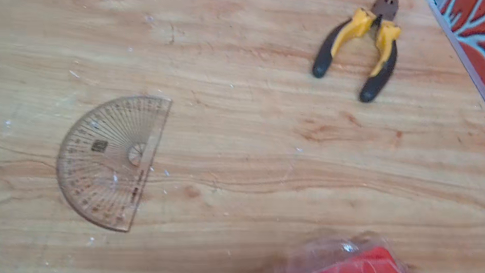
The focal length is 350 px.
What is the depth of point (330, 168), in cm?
24.3
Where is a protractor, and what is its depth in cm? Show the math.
Pixel: (111, 142)
Edges: (63, 139), (150, 167)
Span in the image = sqrt((150 - 63)**2 + (167 - 139)**2) = 91 px
Real span ~ 5.7 cm
Depth = focal length * real span / span in the image = 350 * 5.7 / 91 = 21.9 cm
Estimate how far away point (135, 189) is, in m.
0.208
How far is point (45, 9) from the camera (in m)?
0.289
